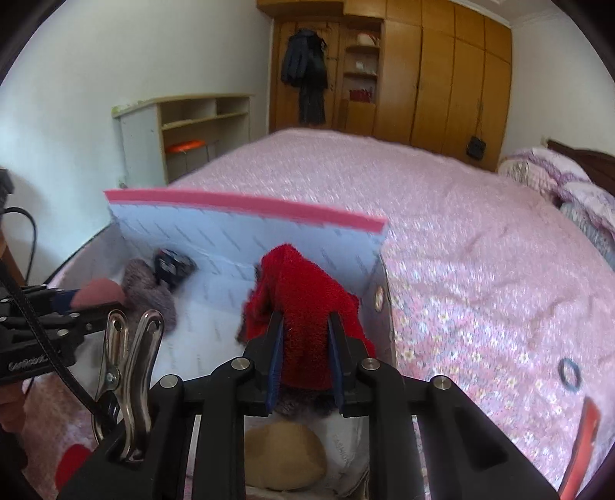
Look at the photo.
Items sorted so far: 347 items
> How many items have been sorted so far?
So far, 347 items have been sorted.
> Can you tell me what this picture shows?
A gripper reaches over an open box holding a fuzzy red item and other soft-looking things, on a bed with a pink floral cover, with wooden wardrobes behind.
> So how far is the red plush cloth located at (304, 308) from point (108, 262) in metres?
about 0.229 m
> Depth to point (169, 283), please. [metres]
about 0.181 m
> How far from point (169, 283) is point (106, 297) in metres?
about 0.062 m
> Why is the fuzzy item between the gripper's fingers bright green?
It's red, not green.
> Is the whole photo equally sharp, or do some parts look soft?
Some parts look soft, especially the background.
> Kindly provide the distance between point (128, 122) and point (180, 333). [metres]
about 1.383 m
